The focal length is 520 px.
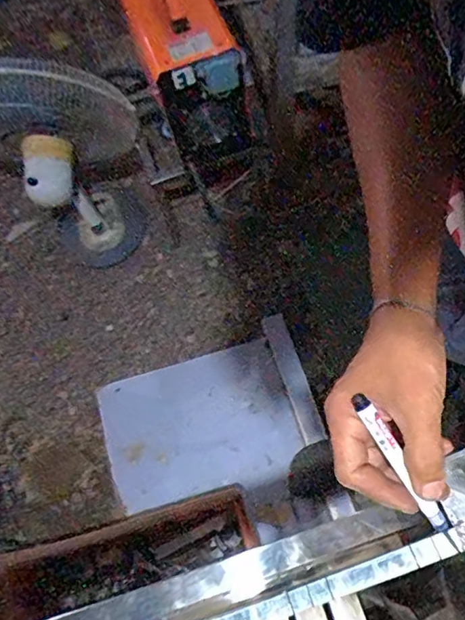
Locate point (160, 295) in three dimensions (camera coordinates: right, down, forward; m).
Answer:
(-0.209, -0.038, 1.539)

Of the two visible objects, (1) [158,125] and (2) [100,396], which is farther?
(1) [158,125]

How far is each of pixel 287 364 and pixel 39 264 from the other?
30.76 inches

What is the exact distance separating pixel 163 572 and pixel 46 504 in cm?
34.1

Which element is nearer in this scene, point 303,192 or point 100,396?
point 100,396

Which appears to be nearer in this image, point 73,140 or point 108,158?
point 73,140

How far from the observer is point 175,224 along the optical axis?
165.4 centimetres

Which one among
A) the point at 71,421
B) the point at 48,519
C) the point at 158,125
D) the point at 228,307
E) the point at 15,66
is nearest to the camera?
the point at 15,66

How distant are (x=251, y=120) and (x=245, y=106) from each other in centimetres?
4.7

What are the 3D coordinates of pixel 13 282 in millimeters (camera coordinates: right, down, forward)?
(-621, -75, 1520)

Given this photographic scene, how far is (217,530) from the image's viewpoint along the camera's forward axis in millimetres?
1163

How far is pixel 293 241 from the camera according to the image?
5.263 feet

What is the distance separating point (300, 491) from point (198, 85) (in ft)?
3.170

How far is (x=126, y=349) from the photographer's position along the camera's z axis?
1.464 m

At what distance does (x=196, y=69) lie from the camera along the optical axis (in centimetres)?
117.8

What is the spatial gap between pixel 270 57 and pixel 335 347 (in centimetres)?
76.6

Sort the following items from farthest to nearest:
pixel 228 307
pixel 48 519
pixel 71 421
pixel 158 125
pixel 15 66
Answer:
pixel 158 125, pixel 228 307, pixel 71 421, pixel 48 519, pixel 15 66

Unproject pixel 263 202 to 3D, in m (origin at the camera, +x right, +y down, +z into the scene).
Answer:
(0.096, -0.319, 1.594)

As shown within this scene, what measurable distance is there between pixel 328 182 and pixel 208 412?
0.770m

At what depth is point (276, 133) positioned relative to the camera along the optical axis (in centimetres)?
145.6

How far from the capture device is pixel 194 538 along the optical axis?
3.779 feet

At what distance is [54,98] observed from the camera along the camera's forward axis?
1212 mm

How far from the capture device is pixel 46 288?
1.525 m
